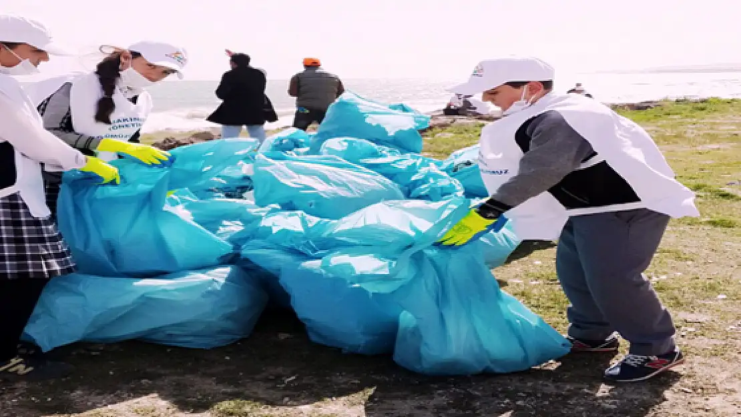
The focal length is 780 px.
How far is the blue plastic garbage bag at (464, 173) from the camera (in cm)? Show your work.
Edges: (461, 148), (470, 198)
Actual size ≈ 26.4 cm
Size in the image = sqrt((470 - 461)^2 + (198 - 148)^2) = 51 px
Depth = focal length * actual size / size in the image = 780 * 26.4 / 51 = 403.8 cm
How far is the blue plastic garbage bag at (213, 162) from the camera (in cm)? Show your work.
Edges: (170, 152), (259, 145)
Actual size ≈ 35.6 cm
Size in the image = sqrt((259 - 170)^2 + (152 - 145)^2) = 89 px
Depth = focal length * actual size / size in the image = 780 * 35.6 / 89 = 312.0 cm
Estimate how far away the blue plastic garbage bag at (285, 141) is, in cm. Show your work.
Edges: (261, 144), (311, 138)
Actual size ≈ 29.4 cm
Size in the image = sqrt((311 - 261)^2 + (144 - 138)^2) = 50 px
Depth = focal length * actual size / size in the image = 780 * 29.4 / 50 = 458.6 cm
